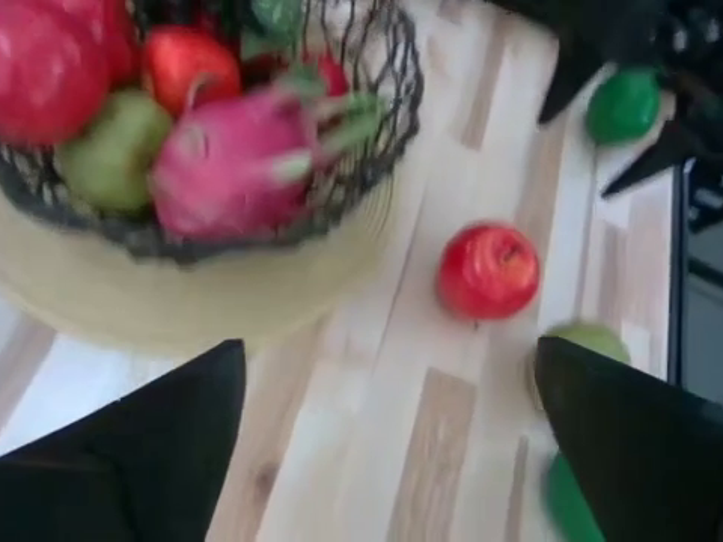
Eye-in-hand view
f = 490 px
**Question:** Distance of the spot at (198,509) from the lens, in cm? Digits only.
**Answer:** 8.1

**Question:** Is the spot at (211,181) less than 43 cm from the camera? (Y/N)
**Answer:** Y

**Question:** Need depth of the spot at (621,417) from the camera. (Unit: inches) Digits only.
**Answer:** 3.1

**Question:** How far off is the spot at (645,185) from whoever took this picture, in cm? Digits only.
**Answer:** 54.5

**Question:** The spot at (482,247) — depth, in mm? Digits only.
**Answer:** 372

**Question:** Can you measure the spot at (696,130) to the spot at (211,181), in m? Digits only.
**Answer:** 0.263

